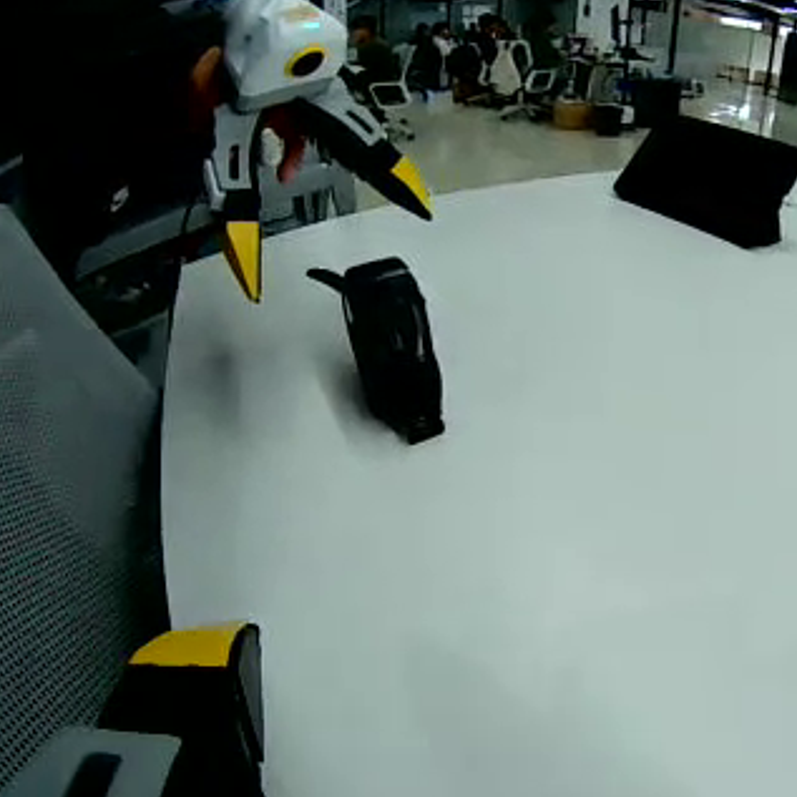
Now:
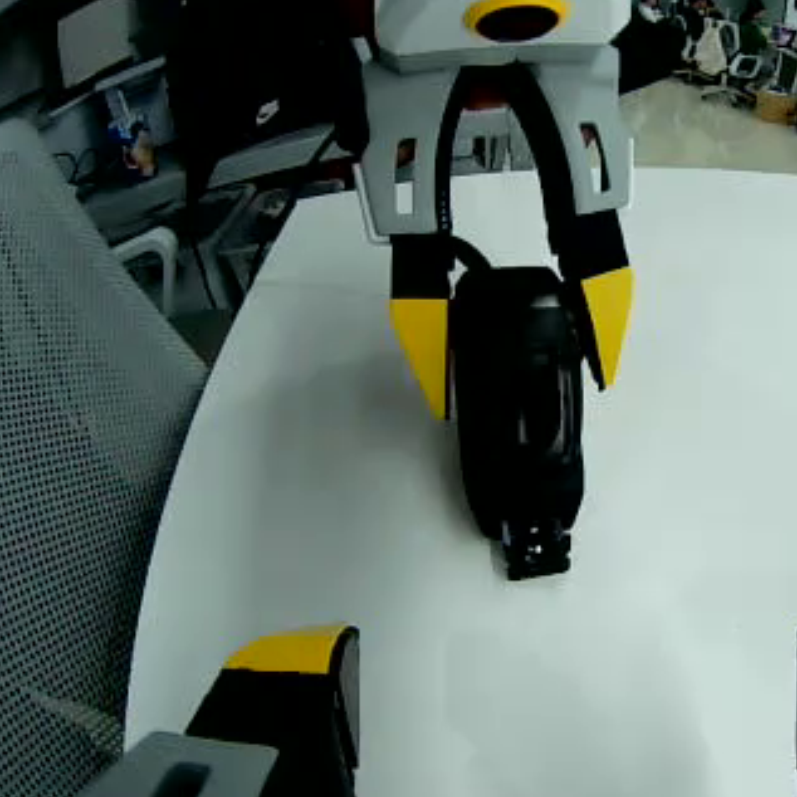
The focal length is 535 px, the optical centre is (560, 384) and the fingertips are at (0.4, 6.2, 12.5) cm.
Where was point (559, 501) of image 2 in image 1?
[430, 386]
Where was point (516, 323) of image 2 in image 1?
[382, 287]
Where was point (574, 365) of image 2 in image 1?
[419, 304]
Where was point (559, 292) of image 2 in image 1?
[402, 266]
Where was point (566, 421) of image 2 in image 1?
[422, 334]
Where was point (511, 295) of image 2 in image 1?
[370, 276]
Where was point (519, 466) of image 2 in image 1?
[401, 370]
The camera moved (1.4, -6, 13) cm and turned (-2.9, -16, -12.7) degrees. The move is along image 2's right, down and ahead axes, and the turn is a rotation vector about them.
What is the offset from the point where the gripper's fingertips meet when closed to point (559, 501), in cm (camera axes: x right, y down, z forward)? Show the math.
Match in image 1: (430, 386)
Lens distortion: small
Without the rotation = (430, 386) rotated by (2.9, 16, 12.7) degrees = (586, 348)
Shift in y = 348 - 501 = -153 px
Pixels from centre = 348 - 384 = -36 px
Depth = (focal length * move down - pixels from centre * move ahead) / shift = (535 * (-6) - (-36) * 13) / (-153) = (-3210 - (-468)) / (-153) = -2742 / (-153) = 17.9 cm
Right of the camera = (x - centre x) * depth / focal length = (559 - 560) * 17.9 / 535 = 0.0 cm
Down from the camera = (y - centre y) * depth / focal length = (501 - 384) * 17.9 / 535 = 3.9 cm
Offset = (right, down, depth) - fingertips = (0.0, 3.9, 17.9) - (0.4, 6.2, 12.5) = (-0.4, -2.3, 5.4) cm
Is that point where the fingertips would close? no
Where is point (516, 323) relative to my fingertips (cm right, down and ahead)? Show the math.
Match in image 1: (382, 287)
Lens distortion: too large to triangulate
Estimated depth ≈ 17.2 cm
Right of the camera = (x - centre x) * depth / focal length = (516 - 560) * 17.2 / 535 = -1.4 cm
Down from the camera = (y - centre y) * depth / focal length = (323 - 384) * 17.2 / 535 = -2.0 cm
Offset = (right, down, depth) - fingertips = (-1.4, -2.0, 17.2) - (0.4, 6.2, 12.5) = (-1.8, -8.2, 4.7) cm
Is that point where the fingertips would close? no
